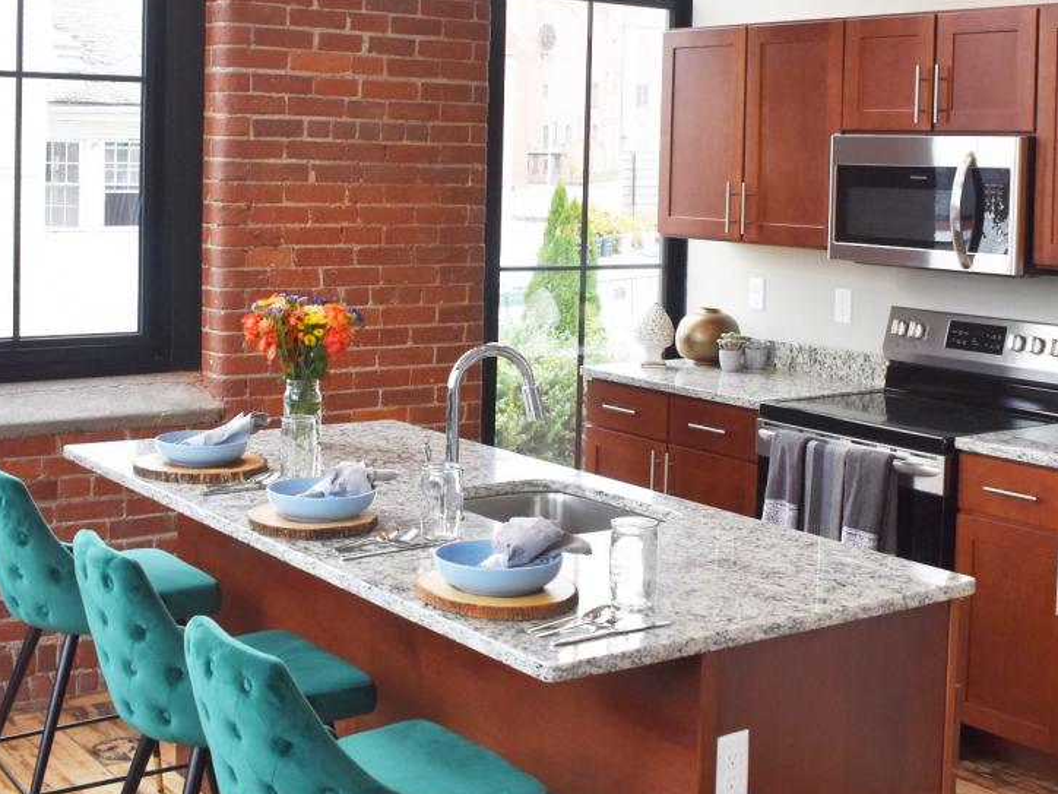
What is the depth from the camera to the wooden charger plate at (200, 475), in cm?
349.4
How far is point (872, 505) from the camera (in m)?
4.453
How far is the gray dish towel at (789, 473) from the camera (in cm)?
473.8
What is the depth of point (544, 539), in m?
2.676
